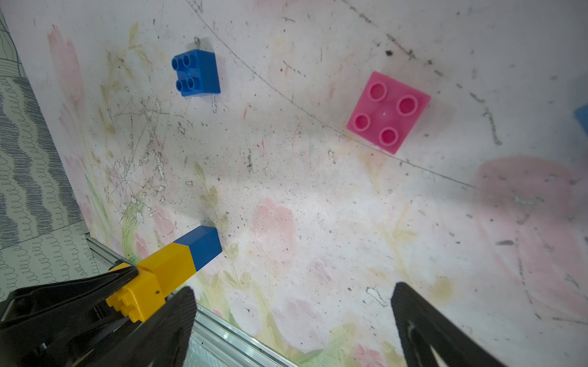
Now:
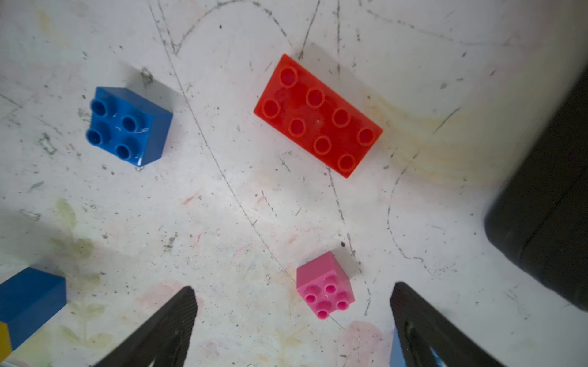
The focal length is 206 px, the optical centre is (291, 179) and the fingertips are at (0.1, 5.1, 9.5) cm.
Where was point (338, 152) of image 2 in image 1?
out of view
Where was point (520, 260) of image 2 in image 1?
out of view
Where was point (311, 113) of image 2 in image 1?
out of view
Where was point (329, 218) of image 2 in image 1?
[355, 35]
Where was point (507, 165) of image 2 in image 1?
out of view
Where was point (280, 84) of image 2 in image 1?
out of view
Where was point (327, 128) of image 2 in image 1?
out of view
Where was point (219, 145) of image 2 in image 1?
[242, 49]
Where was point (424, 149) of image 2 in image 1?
out of view
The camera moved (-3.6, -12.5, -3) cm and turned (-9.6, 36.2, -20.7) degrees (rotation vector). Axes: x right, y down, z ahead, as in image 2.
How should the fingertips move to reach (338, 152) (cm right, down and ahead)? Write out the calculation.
Match in image 1: out of view, so can't triangulate
Estimated depth: about 11.8 cm
Right of the camera = (x - centre x) * depth / focal length = (338 - 291) * 11.8 / 206 = 2.7 cm
Down from the camera = (y - centre y) * depth / focal length = (152 - 179) * 11.8 / 206 = -1.5 cm
From the fingertips = (right, down, depth) - fingertips = (2.7, -1.5, 11.8) - (0.1, 5.1, 9.5) = (2.6, -6.6, 2.3) cm
Between the fingers? no
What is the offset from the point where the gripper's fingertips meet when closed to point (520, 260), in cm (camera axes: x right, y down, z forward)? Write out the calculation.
Match in image 1: out of view, so can't triangulate
Estimated depth: about 11.9 cm
Right of the camera: about 13.3 cm
Down from the camera: about 4.4 cm
From the fingertips = (right, down, depth) - fingertips = (13.3, 4.4, 11.9) - (0.1, 5.1, 9.5) = (13.2, -0.7, 2.4) cm
Between the fingers? no
